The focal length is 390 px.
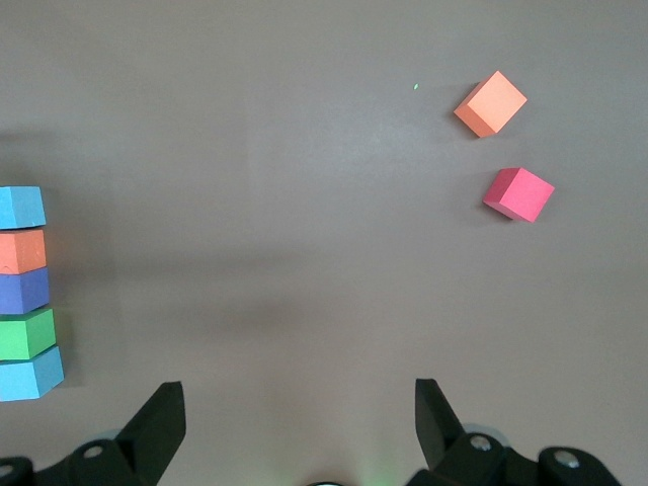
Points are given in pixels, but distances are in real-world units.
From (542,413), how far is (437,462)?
738 millimetres

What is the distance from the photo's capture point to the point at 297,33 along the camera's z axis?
585mm

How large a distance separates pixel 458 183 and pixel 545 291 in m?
0.24

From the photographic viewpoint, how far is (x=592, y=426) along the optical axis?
69.3 centimetres

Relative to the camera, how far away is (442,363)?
669mm

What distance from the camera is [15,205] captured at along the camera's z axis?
55.4 centimetres

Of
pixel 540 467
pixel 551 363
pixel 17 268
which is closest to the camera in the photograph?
pixel 540 467

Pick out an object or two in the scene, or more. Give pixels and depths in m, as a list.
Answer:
- red cube (518,193): 0.572 m
- orange cube (490,102): 0.546 m

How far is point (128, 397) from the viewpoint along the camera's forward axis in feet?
2.18

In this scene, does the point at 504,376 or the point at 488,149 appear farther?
the point at 504,376

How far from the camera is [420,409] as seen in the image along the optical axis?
0.15 m

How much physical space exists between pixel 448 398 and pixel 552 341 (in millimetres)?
203

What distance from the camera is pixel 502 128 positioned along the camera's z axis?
612mm

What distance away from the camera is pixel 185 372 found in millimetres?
660

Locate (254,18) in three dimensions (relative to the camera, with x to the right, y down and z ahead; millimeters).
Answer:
(-107, -337, 580)

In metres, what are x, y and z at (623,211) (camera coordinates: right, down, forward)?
(0.486, -0.055, 0.635)

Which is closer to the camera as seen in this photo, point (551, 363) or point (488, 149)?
point (488, 149)

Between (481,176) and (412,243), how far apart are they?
0.15 m
